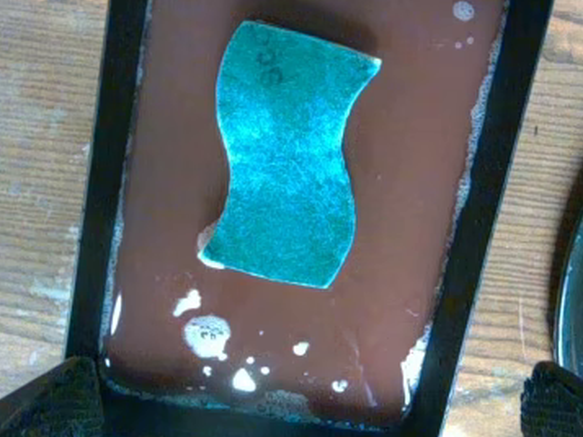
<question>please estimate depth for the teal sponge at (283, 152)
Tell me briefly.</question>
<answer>About 0.244 meters.</answer>
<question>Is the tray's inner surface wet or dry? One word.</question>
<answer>Wet</answer>
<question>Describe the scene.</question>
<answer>A wavy teal piece, which looks like a sponge, lies in a rectangular brown tray with a black rim. The tray is wet with patches of suds and sits on a wooden surface. Part of a dark, curved object shows at the right edge, and dark gripper tips are visible in the lower corners.</answer>
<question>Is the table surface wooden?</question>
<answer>Yes, the surface shows wood grain.</answer>
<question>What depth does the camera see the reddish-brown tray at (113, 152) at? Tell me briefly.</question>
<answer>Maybe 0.250 meters.</answer>
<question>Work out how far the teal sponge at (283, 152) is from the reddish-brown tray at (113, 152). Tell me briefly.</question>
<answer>It comes to 0.080 meters.</answer>
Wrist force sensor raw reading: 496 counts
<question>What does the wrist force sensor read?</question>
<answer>496 counts</answer>
